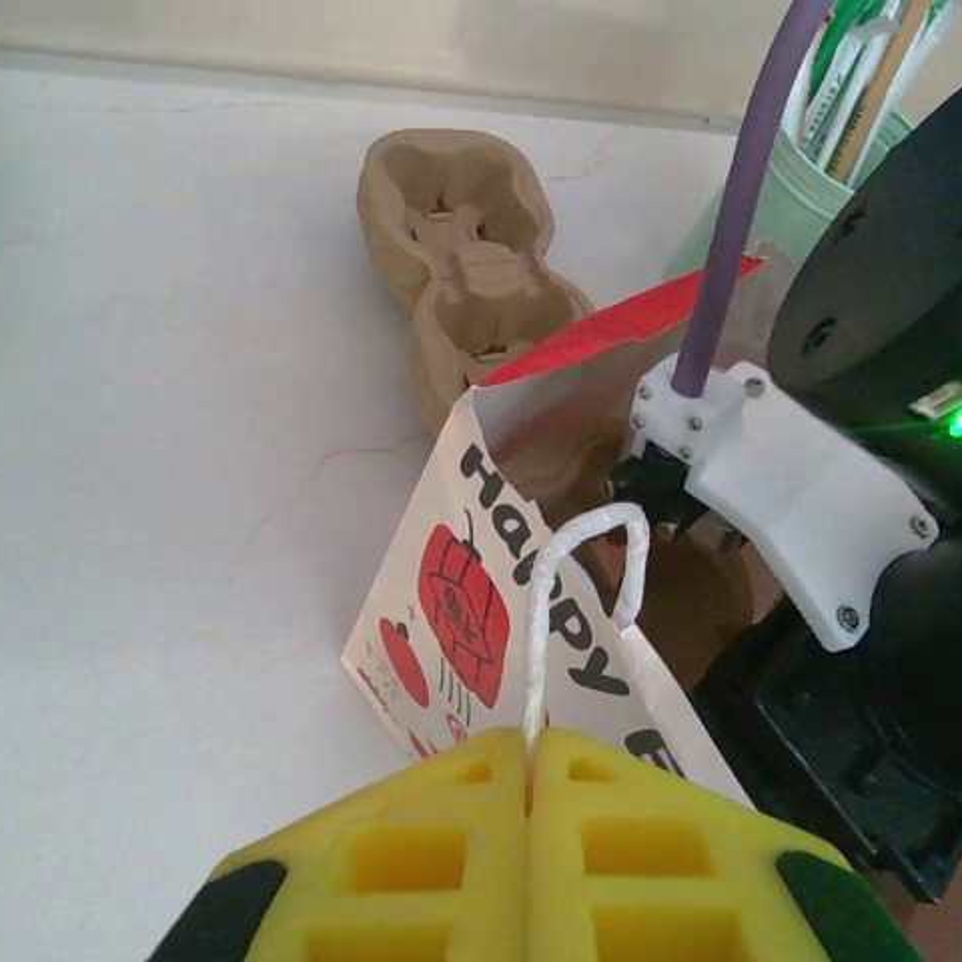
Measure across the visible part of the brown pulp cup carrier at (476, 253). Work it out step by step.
Real size ≈ 10.3 cm
Edge pixels: (391, 290), (552, 222)
Apparent size = √((552 - 391)² + (290 - 222)²) = 175 px
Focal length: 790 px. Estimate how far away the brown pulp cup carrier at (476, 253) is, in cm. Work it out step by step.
Depth = focal length · real size / apparent size = 790 · 10.3 / 175 = 46.5 cm
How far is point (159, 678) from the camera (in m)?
0.371
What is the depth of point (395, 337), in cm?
49.6
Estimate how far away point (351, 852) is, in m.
0.066
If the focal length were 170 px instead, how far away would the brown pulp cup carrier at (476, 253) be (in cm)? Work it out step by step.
Depth = focal length · real size / apparent size = 170 · 10.3 / 175 = 10.0 cm
